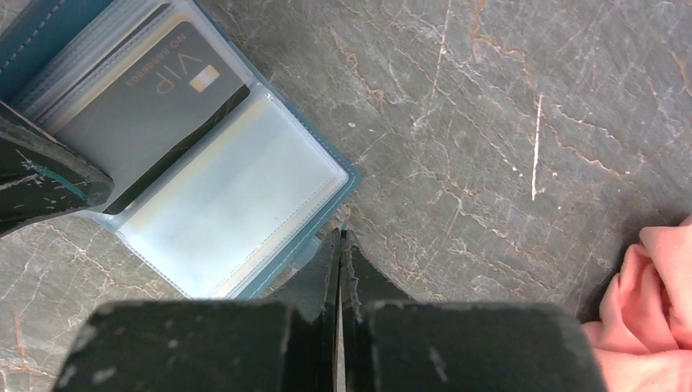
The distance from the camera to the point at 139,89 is 4.6 inches.
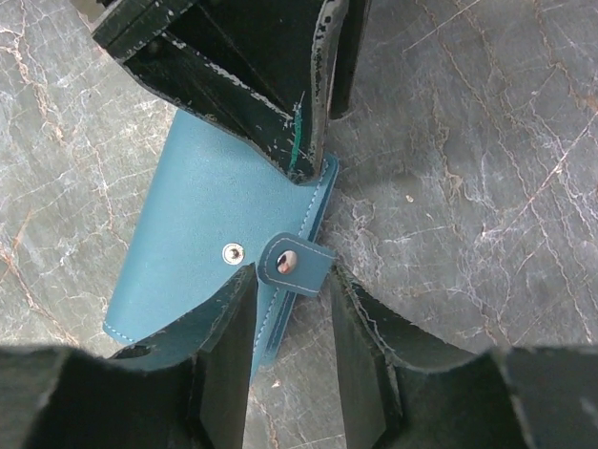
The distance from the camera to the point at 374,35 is 7.5 inches.
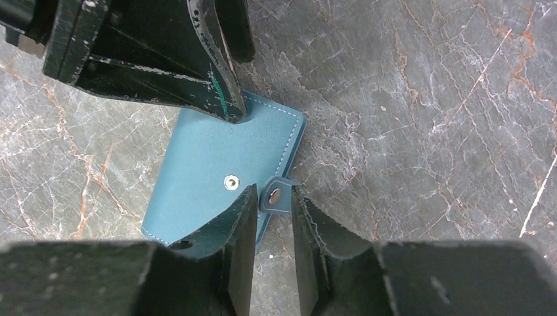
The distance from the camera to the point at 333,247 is 2.8 inches.
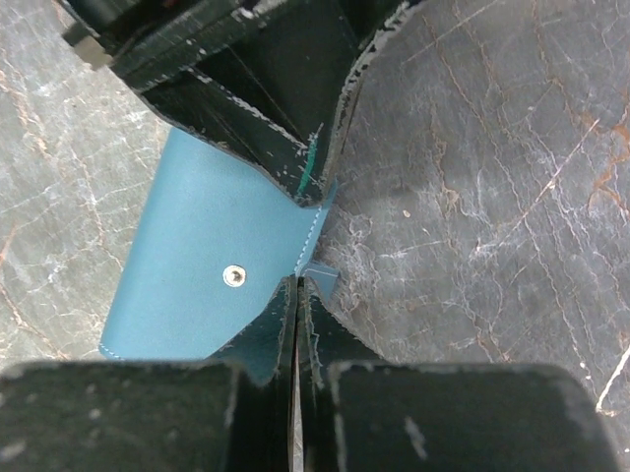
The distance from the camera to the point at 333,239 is 7.9 inches.
